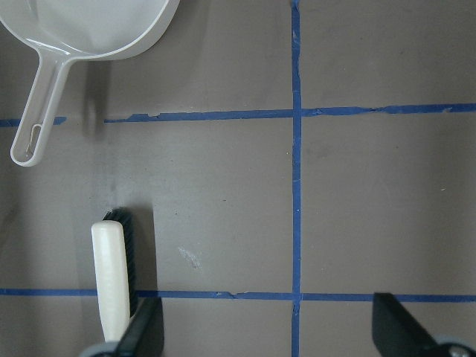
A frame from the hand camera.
TCP lateral offset to the dustpan handle @ column 28, row 146:
left: 25 cm
measured fingertip distance to the brush handle @ column 108, row 234:
31 cm
the dustpan handle @ column 28, row 146 range from camera:
38 cm
up-down alignment to the dustpan handle @ column 28, row 146, tool frame:
up: 7 cm
